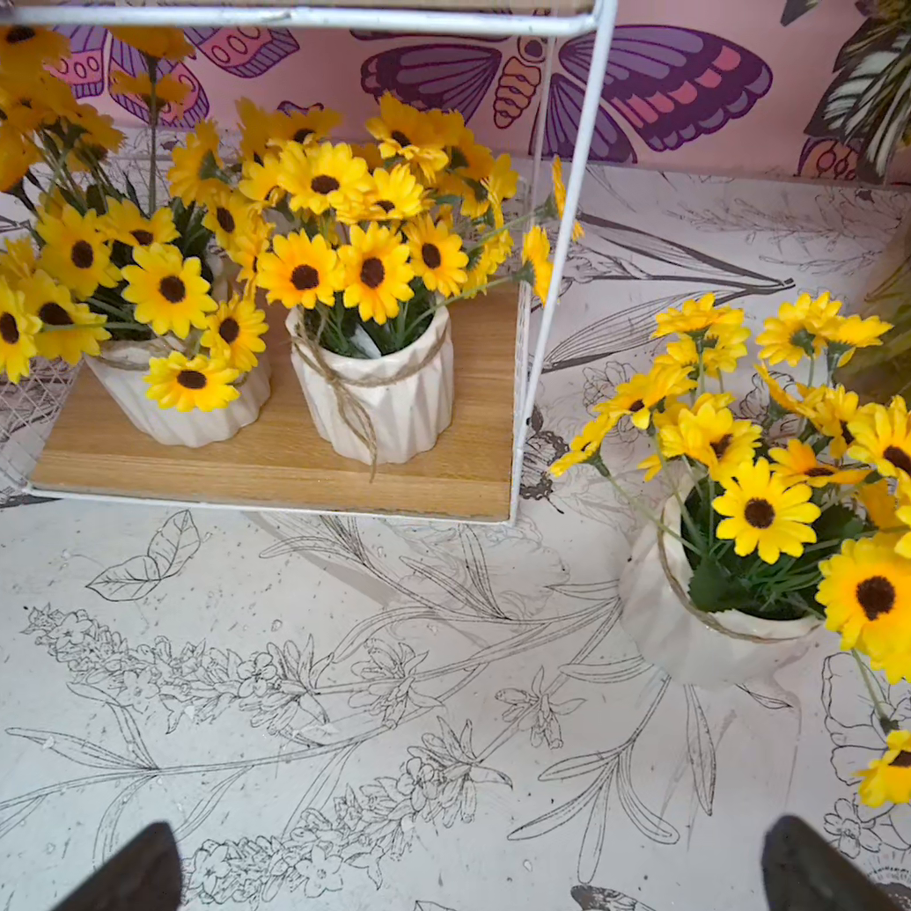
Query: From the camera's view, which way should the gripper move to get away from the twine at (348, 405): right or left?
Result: right
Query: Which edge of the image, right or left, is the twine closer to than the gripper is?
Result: left
